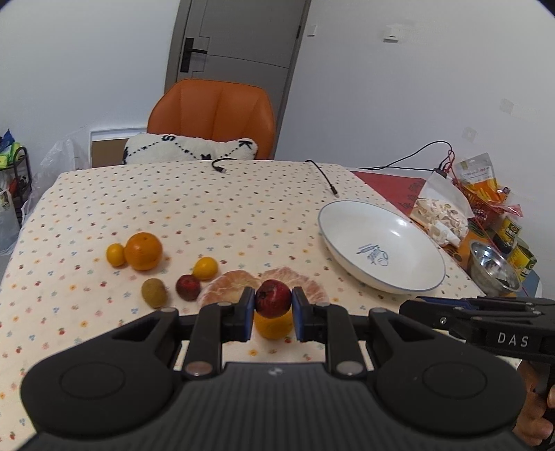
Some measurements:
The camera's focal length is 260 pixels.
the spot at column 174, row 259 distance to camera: 28.4 centimeters.
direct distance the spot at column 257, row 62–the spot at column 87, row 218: 167.4 centimeters.
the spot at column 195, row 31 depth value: 119.2 centimeters.
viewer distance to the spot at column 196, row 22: 116.0 centimeters.
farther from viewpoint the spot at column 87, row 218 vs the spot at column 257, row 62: The spot at column 257, row 62.
